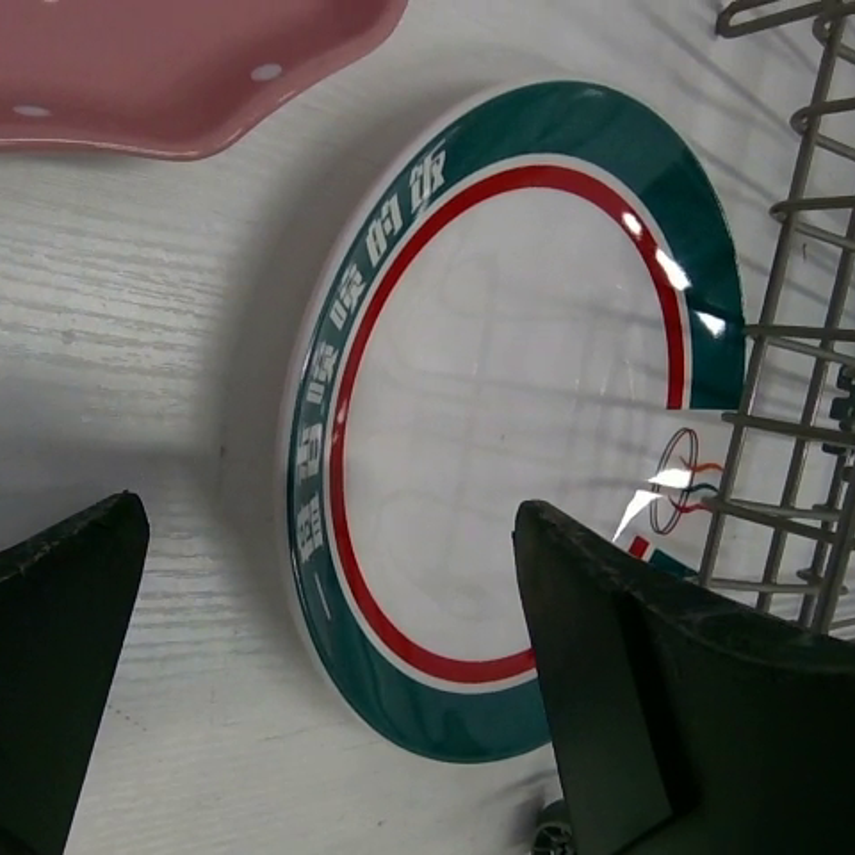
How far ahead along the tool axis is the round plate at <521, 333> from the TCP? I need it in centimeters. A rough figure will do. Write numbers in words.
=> Eight centimetres.
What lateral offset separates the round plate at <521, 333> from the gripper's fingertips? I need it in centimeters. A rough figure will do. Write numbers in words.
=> Six centimetres to the right.
